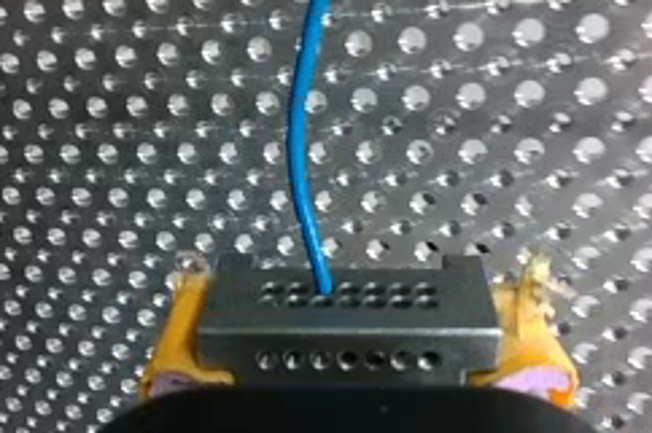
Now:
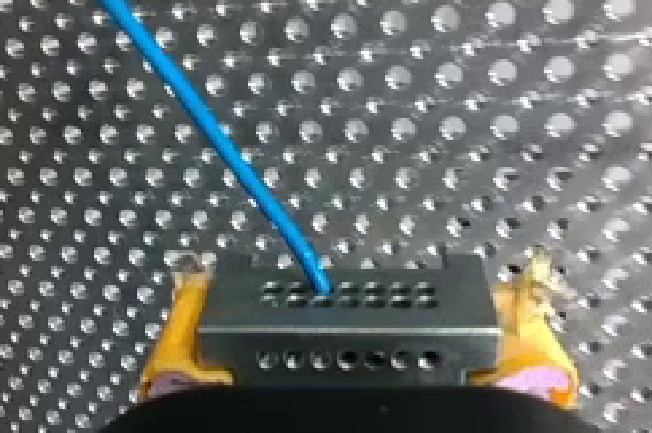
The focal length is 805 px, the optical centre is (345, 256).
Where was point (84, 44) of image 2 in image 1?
out of view
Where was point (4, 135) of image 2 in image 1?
out of view
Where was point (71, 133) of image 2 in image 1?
out of view
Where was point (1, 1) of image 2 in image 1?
out of view
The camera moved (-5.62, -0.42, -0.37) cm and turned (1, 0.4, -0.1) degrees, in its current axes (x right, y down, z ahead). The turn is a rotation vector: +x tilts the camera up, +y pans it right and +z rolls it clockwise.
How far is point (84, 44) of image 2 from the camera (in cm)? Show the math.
Match in image 1: out of view, so can't triangulate
Estimated depth ≈ 35.5 cm
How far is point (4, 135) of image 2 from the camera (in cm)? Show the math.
Match in image 1: out of view, so can't triangulate
Estimated depth ≈ 39.2 cm
